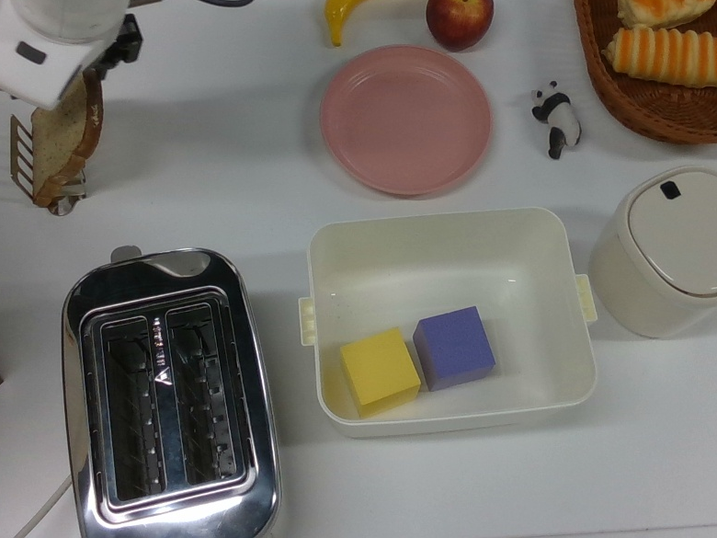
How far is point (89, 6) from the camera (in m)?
0.571
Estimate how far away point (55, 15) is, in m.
0.593
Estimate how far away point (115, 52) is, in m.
0.801
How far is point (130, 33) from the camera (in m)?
0.758
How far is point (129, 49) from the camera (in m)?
0.776
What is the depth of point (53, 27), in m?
0.605
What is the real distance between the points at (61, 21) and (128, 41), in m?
0.161
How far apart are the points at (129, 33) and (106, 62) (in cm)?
4.3
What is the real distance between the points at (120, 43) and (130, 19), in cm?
2.5
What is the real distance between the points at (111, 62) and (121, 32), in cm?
5.0
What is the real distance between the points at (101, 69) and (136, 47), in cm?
6.1
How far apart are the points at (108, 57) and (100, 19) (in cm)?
18.9
